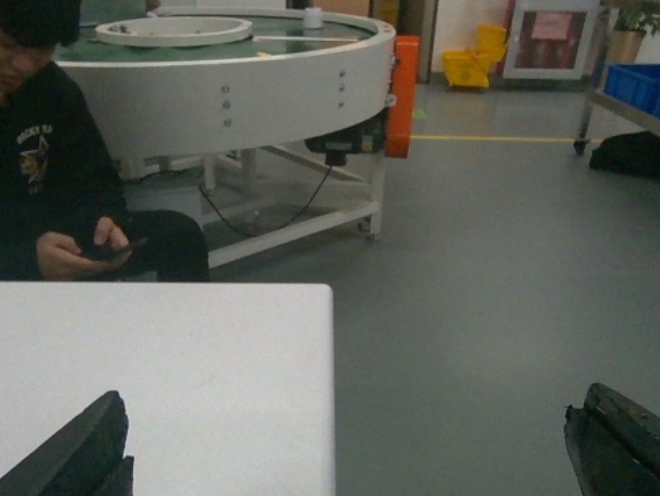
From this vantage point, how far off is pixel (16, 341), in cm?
Depth: 51.9cm.
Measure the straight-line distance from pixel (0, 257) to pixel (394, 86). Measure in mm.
It comes to 1463mm.
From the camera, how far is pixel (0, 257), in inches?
Roughly 34.9in from the viewpoint.
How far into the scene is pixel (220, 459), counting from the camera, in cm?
39.5cm.
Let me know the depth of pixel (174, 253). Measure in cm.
Looks like 121.3cm.
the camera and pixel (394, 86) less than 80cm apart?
No
